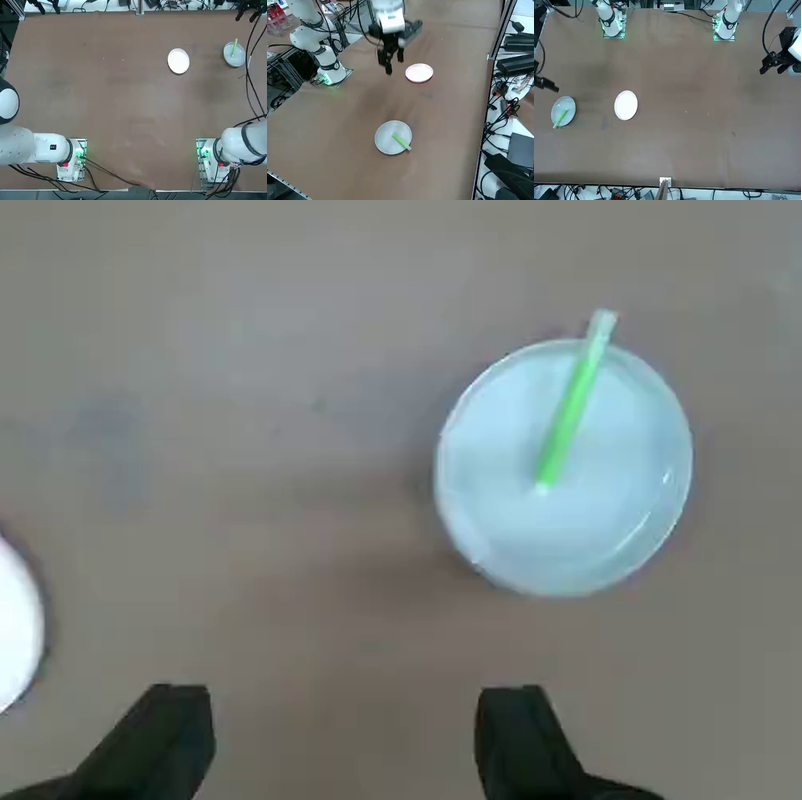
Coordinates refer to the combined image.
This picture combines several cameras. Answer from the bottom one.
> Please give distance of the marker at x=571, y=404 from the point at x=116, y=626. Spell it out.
thirty-eight centimetres
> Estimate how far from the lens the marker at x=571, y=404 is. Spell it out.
forty-four centimetres
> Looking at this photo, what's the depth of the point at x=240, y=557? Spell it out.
forty-seven centimetres
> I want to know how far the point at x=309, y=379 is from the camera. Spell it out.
forty-five centimetres
